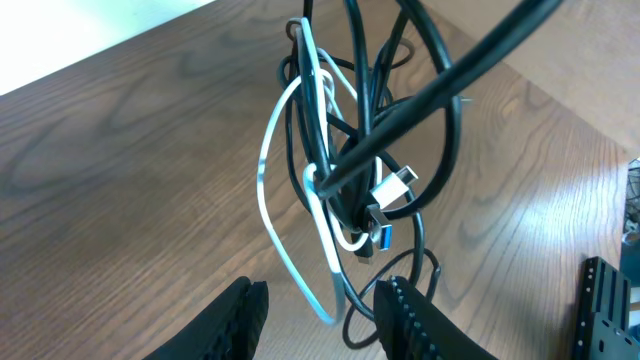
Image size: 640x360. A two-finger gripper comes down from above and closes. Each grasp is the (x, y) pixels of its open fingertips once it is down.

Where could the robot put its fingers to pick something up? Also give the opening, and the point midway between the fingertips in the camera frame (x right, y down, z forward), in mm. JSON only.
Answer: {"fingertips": [[254, 228], [279, 222]], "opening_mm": 31, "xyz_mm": [-65, 54, 387]}

